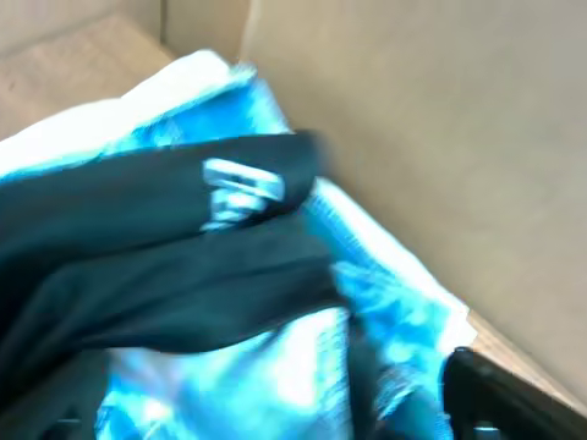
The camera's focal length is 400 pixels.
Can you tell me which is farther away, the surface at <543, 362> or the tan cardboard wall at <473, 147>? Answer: The surface at <543, 362>.
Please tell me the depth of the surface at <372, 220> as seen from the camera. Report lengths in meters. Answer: 0.295 m.
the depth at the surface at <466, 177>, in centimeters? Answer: 22.9 cm.
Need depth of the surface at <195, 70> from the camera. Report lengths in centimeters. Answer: 24.8 cm.
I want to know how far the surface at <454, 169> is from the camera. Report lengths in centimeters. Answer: 23.0 cm.
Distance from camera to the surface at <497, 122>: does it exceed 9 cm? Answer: Yes.
